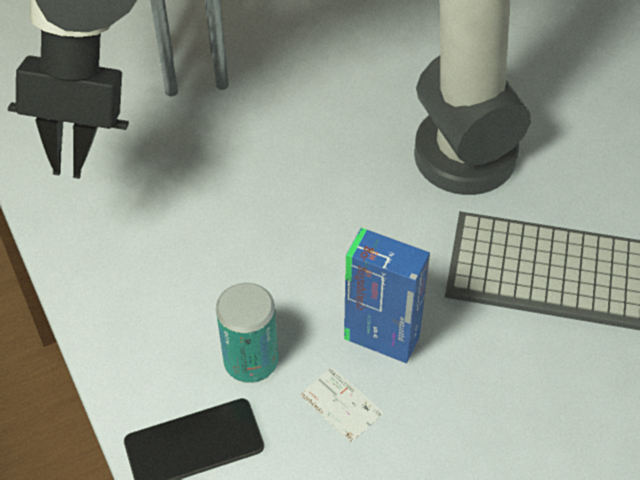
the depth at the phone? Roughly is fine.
4 ft
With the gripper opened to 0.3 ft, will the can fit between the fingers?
yes
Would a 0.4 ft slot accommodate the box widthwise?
yes
